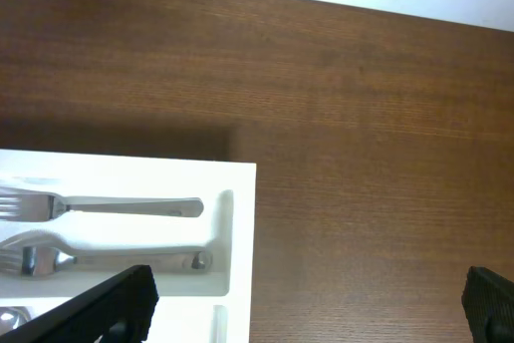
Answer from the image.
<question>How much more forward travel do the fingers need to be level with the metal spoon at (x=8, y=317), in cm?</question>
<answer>12.5 cm</answer>
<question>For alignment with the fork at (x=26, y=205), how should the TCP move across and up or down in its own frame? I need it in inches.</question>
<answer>Left by 10.2 in, then down by 3.4 in</answer>
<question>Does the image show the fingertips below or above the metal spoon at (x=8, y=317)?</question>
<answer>Above</answer>
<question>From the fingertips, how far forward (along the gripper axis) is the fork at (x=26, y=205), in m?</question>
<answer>0.178 m</answer>
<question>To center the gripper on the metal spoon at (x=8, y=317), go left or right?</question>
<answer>Left</answer>
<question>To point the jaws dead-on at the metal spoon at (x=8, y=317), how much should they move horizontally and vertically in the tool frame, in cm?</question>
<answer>Left by 25.9 cm, then down by 16.7 cm</answer>
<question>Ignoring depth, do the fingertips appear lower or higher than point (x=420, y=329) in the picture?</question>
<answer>Higher</answer>
